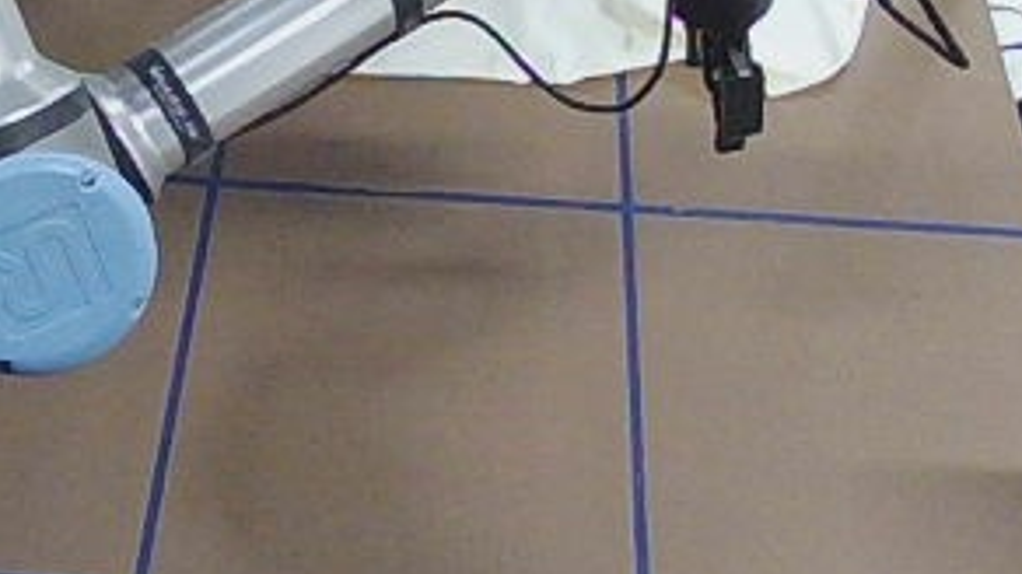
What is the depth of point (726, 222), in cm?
122.9
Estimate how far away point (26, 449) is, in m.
1.09
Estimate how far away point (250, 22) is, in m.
0.81
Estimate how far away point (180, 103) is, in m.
0.80
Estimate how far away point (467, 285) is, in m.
1.18
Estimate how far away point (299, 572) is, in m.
1.03
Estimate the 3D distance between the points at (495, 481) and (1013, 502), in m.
0.43
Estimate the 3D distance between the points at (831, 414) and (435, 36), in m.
0.55
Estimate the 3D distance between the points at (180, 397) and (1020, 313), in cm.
75.7
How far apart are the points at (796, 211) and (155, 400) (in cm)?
62.3
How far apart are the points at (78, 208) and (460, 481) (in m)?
0.54
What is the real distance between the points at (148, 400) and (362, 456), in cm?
19.3
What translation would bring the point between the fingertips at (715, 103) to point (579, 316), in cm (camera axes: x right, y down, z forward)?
-8.3, 17.7, 15.9
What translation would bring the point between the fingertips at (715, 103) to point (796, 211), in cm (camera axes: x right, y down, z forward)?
13.4, 8.1, 22.6
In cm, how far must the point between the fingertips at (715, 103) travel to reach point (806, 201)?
28.6
